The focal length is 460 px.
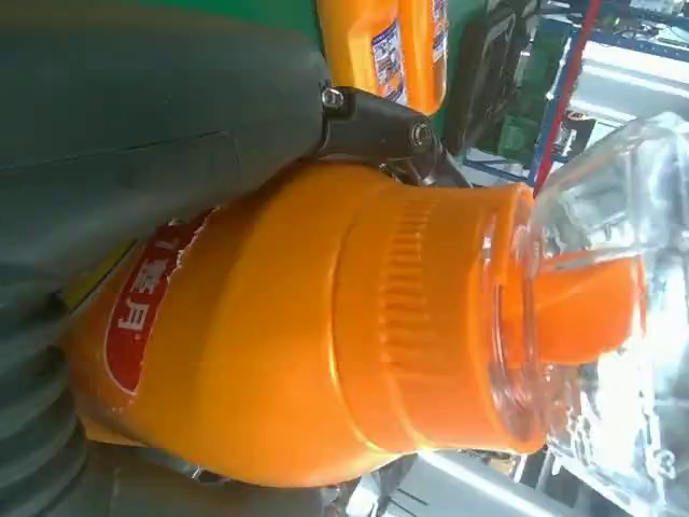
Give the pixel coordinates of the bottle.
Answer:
[362,323]

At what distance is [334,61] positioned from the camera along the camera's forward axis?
408 millimetres

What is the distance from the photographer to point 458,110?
2.692ft

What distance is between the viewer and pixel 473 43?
748 millimetres

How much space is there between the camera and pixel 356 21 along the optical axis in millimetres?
374
